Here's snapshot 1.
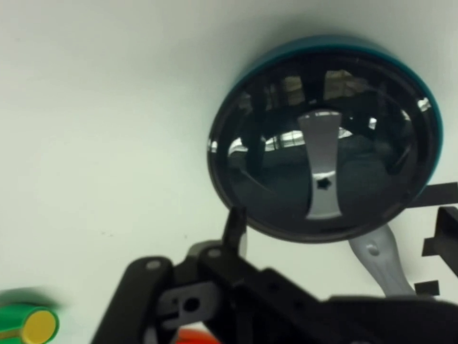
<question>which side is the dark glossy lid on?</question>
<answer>right</answer>
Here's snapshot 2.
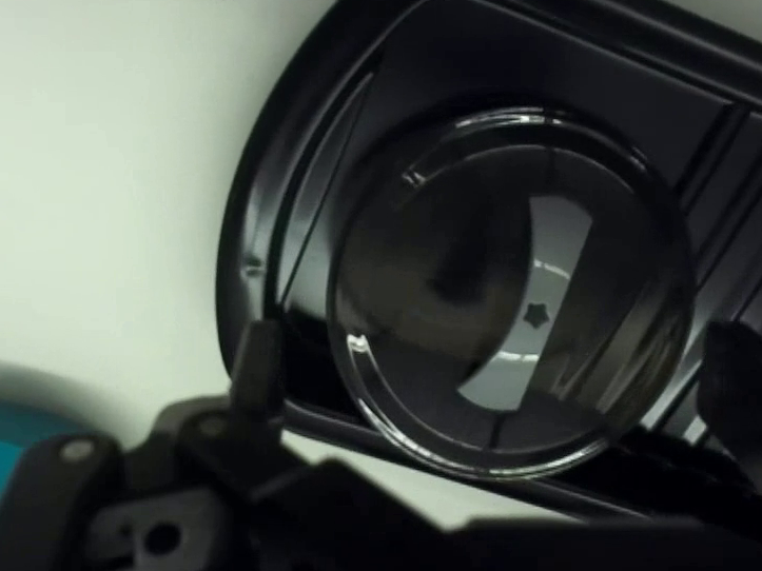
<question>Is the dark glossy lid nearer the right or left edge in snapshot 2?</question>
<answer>right</answer>
